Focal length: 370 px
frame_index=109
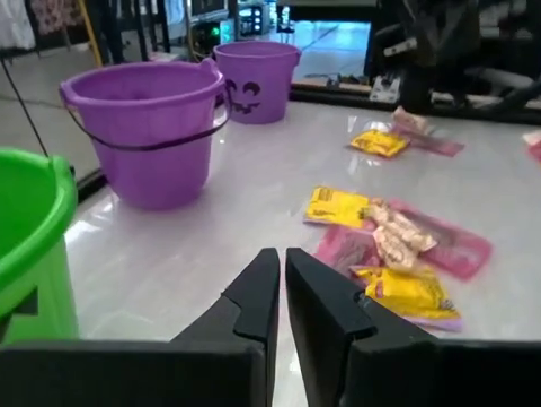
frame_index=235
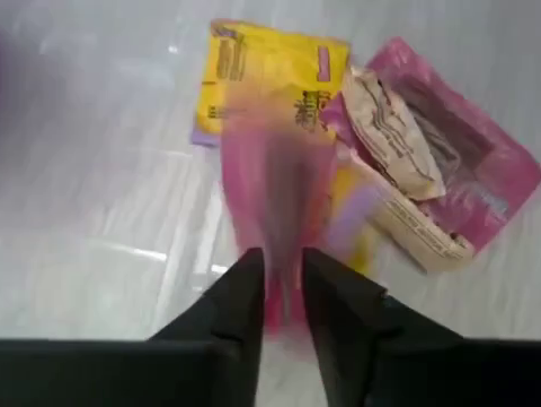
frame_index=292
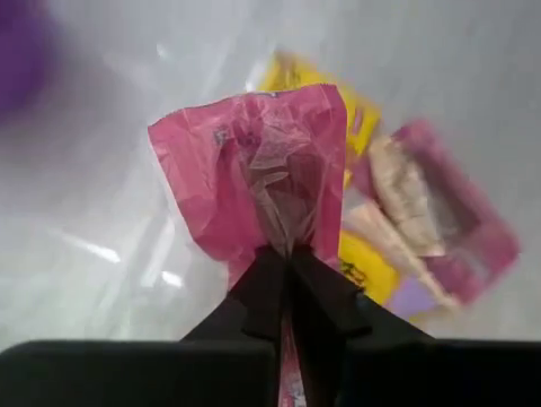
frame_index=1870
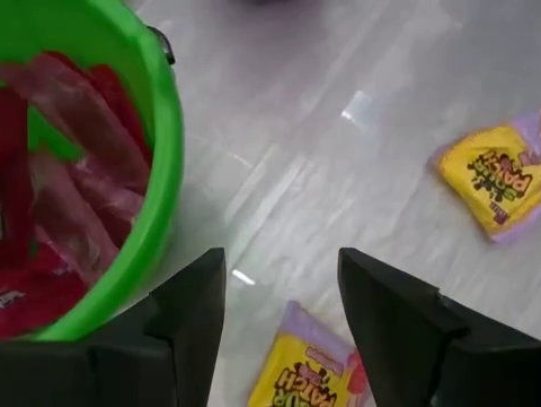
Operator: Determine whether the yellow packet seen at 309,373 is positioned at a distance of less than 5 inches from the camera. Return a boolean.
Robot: False
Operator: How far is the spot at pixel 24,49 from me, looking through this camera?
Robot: About 6.7 inches.
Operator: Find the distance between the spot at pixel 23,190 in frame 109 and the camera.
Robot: About 8.9 inches.
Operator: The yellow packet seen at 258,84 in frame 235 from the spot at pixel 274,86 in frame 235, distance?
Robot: About 0.3 inches.
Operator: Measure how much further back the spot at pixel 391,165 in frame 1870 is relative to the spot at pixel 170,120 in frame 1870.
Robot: About 5.7 inches.
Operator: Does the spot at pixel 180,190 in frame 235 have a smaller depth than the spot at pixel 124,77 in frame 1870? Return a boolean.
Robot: False
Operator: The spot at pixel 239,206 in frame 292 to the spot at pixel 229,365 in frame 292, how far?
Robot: About 3.0 inches.
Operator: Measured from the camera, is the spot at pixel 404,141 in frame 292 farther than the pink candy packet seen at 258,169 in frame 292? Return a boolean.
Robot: True
